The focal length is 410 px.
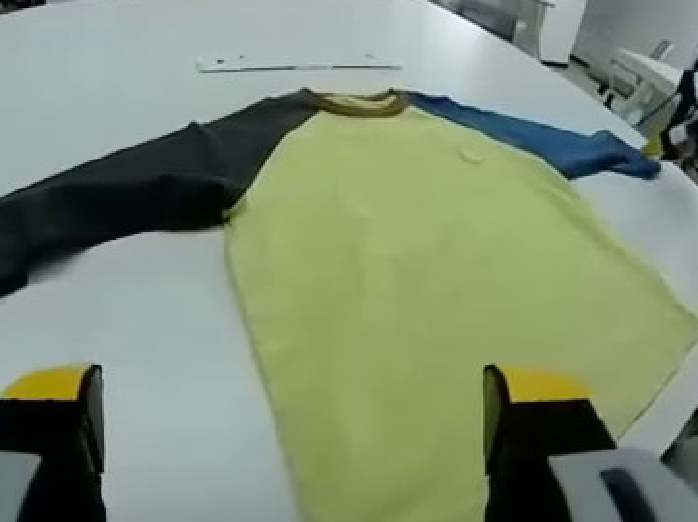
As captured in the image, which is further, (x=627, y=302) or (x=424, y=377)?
(x=627, y=302)

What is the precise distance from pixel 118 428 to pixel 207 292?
10.1cm

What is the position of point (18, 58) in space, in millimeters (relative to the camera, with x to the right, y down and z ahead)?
(-515, -303, 424)

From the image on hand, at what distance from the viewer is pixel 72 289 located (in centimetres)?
21.7

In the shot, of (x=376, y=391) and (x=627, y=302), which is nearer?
(x=376, y=391)

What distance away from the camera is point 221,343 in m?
0.221

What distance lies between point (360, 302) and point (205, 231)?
0.118 metres

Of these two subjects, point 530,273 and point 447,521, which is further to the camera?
point 530,273

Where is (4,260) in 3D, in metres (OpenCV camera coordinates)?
(-0.227, 0.009, 0.202)

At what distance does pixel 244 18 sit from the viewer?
0.634m

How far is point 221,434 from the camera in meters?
0.186

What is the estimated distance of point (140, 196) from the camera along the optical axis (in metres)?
0.260

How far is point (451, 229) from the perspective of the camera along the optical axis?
315 mm

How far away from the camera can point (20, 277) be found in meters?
0.204

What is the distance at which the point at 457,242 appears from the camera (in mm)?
306

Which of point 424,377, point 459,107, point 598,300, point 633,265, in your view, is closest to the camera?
point 424,377

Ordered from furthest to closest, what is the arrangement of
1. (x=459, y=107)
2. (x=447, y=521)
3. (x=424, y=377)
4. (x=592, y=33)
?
(x=592, y=33) > (x=459, y=107) > (x=424, y=377) > (x=447, y=521)

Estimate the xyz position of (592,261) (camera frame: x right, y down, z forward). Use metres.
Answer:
(0.221, 0.009, 0.322)

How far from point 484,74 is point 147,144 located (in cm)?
55.3

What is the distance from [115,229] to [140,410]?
0.442 ft

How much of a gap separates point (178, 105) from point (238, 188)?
177 millimetres

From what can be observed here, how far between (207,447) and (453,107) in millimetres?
454

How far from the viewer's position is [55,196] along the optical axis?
237 millimetres
